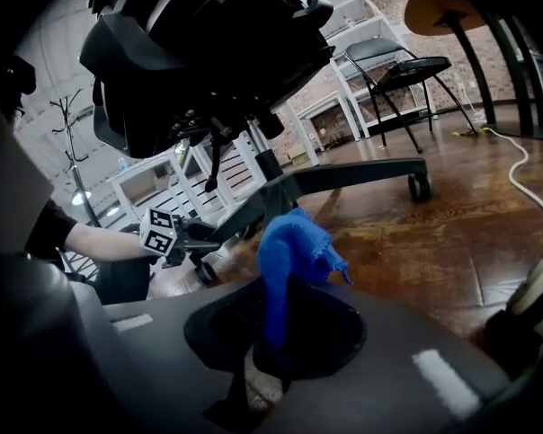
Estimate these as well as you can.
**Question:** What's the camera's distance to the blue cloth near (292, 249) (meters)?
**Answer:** Roughly 0.105 m.

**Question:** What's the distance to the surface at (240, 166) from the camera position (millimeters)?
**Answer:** Roughly 2924 mm.

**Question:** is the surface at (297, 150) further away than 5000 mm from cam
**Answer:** Nope.

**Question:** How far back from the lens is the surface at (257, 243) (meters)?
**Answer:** Roughly 0.464 m.

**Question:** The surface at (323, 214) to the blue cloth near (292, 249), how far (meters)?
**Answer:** Roughly 0.338 m.

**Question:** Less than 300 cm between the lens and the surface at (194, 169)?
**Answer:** Yep.

